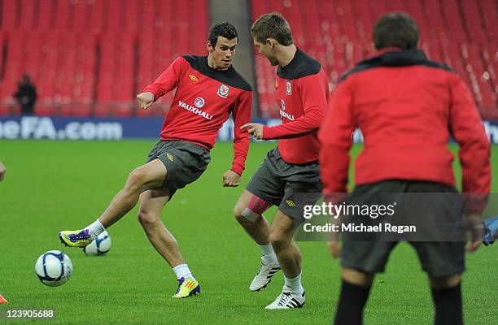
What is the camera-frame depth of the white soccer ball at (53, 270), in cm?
1391.4
